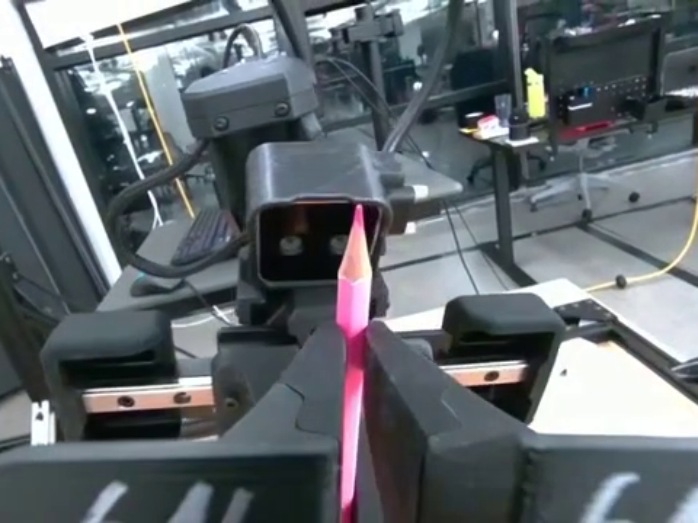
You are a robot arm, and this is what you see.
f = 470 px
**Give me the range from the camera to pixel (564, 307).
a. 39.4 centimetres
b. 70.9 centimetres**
b

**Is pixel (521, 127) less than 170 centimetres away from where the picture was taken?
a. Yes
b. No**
b

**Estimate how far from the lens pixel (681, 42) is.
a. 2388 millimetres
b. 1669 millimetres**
a

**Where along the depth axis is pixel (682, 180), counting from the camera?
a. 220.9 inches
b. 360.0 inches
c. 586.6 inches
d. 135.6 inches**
d

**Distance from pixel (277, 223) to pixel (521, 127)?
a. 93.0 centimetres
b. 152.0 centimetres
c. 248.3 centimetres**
c

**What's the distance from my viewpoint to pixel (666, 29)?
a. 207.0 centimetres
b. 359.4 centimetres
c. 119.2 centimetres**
a

